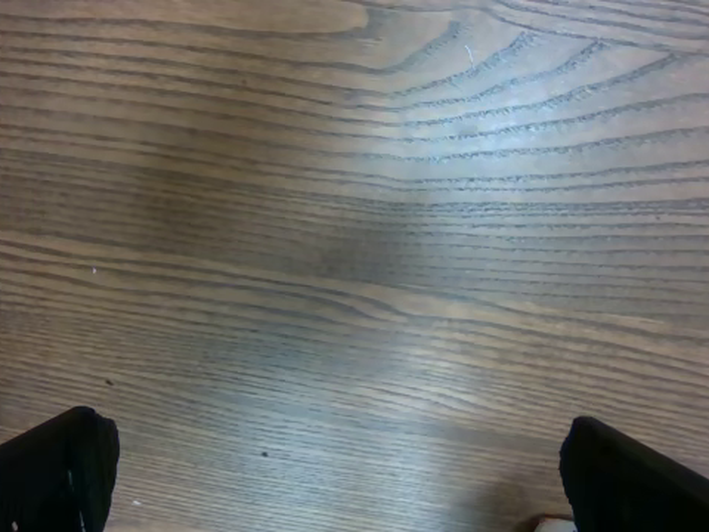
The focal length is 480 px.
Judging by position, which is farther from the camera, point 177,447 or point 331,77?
point 177,447

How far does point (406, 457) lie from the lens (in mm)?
260

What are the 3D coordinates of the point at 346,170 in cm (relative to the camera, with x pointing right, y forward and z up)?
(-0.4, 22.3, 4.4)

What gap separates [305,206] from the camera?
22.7 centimetres

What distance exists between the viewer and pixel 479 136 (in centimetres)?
21.9

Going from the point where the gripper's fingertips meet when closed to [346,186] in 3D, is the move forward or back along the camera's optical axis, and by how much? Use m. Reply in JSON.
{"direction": "forward", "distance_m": 0.129}

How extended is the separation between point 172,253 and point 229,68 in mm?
91

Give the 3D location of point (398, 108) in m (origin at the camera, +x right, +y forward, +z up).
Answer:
(0.019, 0.216, 0.070)

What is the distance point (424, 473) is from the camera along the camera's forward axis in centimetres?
26.2

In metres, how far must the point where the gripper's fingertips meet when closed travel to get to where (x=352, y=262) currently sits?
0.14

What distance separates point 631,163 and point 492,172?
0.06 m

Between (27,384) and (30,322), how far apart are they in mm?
37

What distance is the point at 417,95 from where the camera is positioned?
21.5 centimetres

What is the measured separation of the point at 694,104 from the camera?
0.708 feet

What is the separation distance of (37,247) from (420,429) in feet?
0.71

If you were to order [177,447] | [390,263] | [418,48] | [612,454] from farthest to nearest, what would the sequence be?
1. [177,447]
2. [390,263]
3. [418,48]
4. [612,454]

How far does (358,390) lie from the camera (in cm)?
25.0

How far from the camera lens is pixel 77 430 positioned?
3.29 inches

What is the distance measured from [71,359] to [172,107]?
14.2cm

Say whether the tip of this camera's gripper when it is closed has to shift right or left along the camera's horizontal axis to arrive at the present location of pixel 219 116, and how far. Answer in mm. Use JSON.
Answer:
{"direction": "left", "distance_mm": 57}

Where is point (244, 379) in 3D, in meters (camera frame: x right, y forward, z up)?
(-0.058, 0.248, -0.059)

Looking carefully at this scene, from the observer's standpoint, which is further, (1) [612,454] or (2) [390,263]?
(2) [390,263]

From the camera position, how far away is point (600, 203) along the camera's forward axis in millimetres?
226

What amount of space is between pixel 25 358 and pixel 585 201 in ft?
0.96

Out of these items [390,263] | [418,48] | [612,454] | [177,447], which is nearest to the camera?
[612,454]

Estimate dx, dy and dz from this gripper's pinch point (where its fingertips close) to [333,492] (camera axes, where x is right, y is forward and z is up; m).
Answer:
(-0.007, 0.171, -0.092)

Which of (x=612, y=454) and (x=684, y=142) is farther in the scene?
(x=684, y=142)
